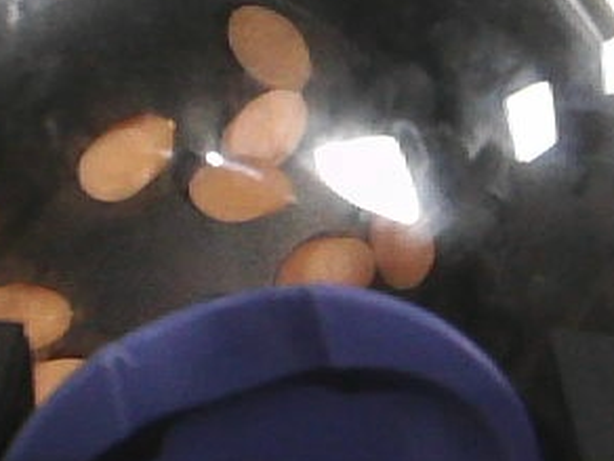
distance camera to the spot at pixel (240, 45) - 261 millimeters
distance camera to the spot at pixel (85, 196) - 258 millimeters
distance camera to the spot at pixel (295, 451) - 105 millimeters
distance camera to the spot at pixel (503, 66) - 268 millimeters
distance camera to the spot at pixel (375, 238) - 275 millimeters
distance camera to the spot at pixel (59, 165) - 255 millimeters
